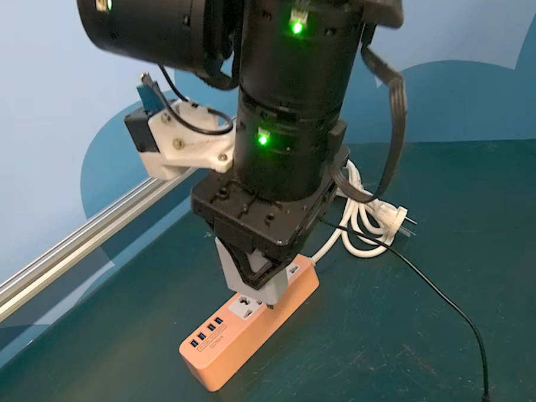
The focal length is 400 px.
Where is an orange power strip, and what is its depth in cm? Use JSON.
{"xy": [233, 334], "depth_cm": 35.9}
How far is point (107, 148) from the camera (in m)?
0.605
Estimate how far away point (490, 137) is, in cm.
59.1
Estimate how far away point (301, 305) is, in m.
0.407
